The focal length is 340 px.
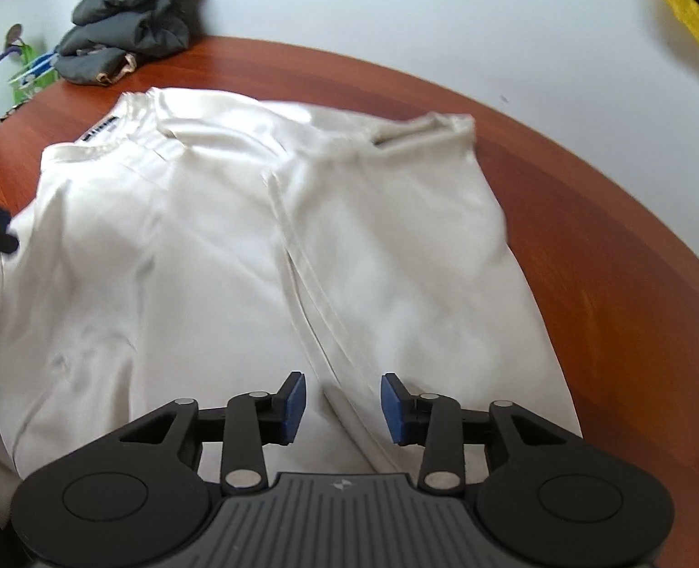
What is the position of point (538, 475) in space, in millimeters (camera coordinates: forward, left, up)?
(50, -37, -37)

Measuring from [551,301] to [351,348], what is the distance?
177 millimetres

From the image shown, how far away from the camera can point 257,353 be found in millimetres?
197

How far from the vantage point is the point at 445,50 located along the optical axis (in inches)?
15.64

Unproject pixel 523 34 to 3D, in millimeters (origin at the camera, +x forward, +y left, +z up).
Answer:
(315, -236, 337)

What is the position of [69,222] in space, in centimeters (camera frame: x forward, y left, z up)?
(23.6, 26.7, 6.1)

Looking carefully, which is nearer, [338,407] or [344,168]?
[338,407]

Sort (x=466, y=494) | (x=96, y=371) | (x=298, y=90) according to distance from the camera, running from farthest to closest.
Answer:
(x=298, y=90), (x=96, y=371), (x=466, y=494)

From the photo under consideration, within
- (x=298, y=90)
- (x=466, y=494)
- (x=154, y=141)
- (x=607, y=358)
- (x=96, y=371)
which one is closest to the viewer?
(x=466, y=494)

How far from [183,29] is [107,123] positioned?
33.5cm

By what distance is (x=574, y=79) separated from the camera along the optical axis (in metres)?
0.320

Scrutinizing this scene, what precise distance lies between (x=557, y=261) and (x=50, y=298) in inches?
17.64

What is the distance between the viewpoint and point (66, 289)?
201 millimetres

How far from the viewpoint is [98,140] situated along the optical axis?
1.012 ft

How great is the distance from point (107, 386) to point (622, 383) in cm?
39.7

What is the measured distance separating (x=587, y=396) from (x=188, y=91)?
22.08 inches

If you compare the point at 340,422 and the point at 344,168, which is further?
the point at 344,168

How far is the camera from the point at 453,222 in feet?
0.887

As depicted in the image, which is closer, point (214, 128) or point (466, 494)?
point (466, 494)

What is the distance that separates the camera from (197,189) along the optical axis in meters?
0.267

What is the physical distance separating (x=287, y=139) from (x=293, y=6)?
365 mm

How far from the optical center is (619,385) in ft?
0.685

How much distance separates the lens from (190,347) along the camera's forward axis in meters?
0.195
